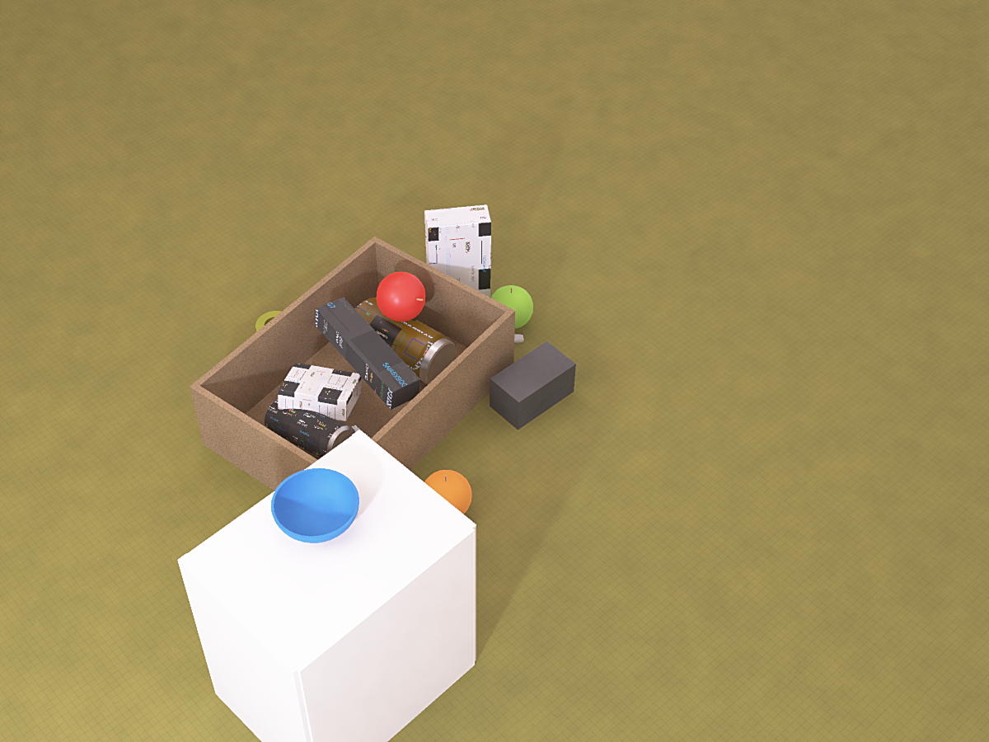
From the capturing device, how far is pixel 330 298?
194.1 cm

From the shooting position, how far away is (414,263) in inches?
76.38

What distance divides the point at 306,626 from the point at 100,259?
0.992 meters

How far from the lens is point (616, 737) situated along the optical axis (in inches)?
61.48

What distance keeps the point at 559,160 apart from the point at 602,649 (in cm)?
96.7

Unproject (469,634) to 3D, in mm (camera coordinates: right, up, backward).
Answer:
(-30, -310, -1562)

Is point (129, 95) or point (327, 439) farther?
point (129, 95)

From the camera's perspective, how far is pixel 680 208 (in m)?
2.215

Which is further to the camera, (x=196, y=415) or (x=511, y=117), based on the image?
(x=511, y=117)

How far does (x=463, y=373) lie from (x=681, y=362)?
353mm

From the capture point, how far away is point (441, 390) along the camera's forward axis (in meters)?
1.796

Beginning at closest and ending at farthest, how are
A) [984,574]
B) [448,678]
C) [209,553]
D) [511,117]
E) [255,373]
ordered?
[209,553]
[448,678]
[984,574]
[255,373]
[511,117]

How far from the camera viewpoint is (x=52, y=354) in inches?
77.68

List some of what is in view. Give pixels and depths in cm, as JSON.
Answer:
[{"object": "bowl", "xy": [315, 504], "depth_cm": 143.7}]

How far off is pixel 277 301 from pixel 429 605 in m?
0.761

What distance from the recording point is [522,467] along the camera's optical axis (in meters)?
1.837

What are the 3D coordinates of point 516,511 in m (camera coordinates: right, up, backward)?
(0.029, -0.189, -1.785)

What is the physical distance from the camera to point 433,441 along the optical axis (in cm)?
185.1
